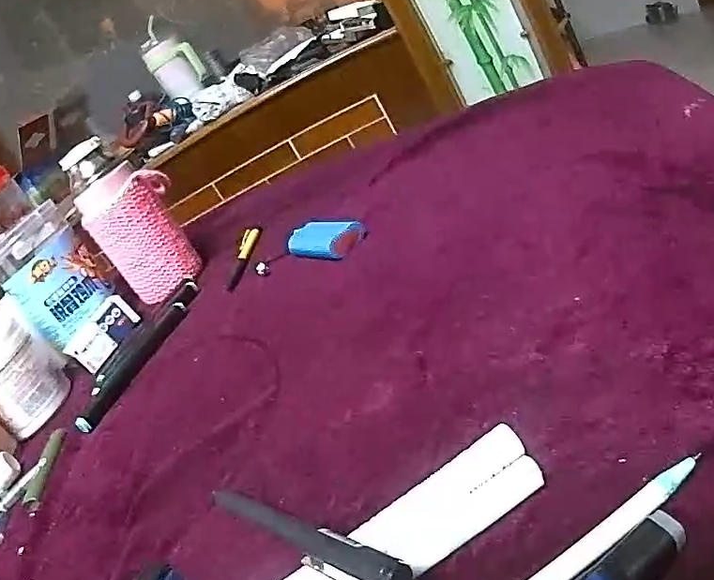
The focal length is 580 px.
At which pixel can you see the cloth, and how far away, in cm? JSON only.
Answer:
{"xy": [674, 292], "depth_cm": 22.8}

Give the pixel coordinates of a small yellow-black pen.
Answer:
(244,255)

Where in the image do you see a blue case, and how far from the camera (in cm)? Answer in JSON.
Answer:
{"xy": [326, 238], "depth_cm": 43.9}

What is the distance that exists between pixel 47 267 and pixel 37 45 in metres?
1.173

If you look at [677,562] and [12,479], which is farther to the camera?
[12,479]

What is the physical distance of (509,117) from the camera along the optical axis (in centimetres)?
53.2

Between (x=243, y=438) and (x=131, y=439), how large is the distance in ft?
0.384

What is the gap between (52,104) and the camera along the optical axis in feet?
4.651

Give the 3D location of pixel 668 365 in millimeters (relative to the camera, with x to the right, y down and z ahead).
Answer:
(119, 24, 196)

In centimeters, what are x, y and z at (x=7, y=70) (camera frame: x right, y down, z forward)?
(-97.8, -68.1, 134.8)

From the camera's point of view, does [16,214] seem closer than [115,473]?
No

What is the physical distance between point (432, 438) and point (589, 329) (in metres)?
0.084

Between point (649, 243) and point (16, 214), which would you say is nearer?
point (649, 243)

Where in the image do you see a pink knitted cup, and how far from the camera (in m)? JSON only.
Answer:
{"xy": [139, 236], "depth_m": 0.536}

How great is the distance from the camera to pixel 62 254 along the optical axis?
21.17 inches

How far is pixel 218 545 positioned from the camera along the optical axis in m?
0.236

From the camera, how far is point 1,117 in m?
1.440

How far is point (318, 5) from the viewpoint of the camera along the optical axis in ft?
4.031

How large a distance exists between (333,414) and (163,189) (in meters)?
0.384

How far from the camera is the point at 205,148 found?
1229 millimetres

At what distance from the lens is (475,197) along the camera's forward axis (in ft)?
1.350
